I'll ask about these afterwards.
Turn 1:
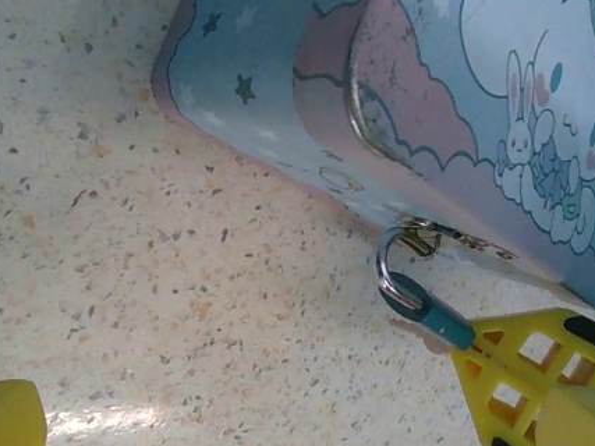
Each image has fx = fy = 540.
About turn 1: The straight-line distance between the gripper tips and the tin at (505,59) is eighty-eight millimetres.
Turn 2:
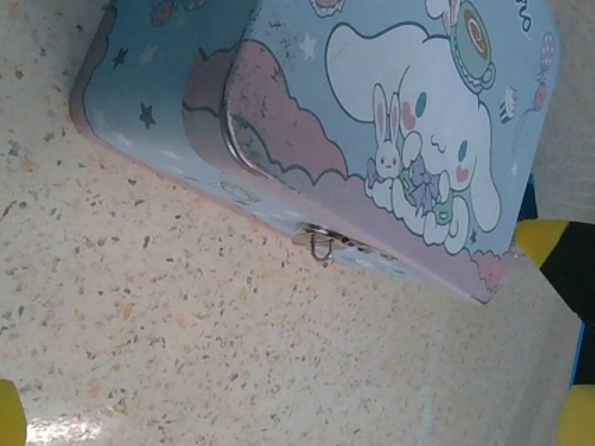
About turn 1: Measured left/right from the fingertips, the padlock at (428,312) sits forty-two millimetres to the right.
